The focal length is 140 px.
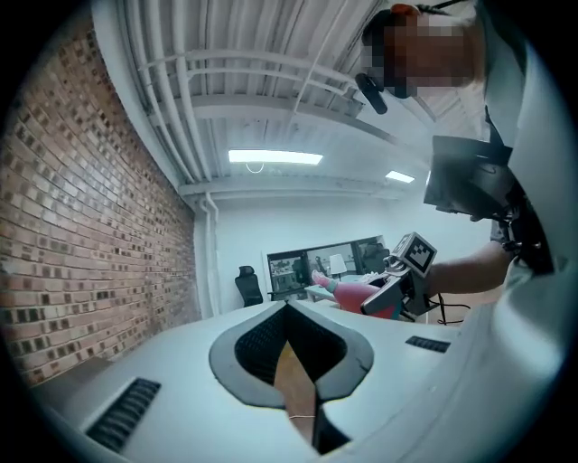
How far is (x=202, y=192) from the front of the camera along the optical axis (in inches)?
74.46

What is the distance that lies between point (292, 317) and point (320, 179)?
2.89 m

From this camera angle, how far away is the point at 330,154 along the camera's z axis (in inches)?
88.16

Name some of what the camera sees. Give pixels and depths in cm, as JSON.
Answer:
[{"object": "bottle", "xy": [348, 289], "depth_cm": 26.3}]

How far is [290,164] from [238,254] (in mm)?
1917

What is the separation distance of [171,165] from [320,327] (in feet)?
7.61

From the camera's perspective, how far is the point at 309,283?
109.56 inches

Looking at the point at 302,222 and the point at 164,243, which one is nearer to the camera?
the point at 164,243

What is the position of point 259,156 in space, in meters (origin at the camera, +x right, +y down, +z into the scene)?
(-0.351, -0.856, 1.480)

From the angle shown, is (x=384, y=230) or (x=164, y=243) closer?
(x=164, y=243)

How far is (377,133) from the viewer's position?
1.69 m

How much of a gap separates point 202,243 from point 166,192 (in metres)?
1.26

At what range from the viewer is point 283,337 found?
0.09m

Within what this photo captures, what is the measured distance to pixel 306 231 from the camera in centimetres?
292.8

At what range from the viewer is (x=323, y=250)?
305.0 cm

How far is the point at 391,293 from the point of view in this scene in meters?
0.19

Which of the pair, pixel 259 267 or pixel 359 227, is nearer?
pixel 259 267

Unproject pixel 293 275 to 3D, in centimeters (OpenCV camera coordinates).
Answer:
(9.6, 95.9, 273.7)
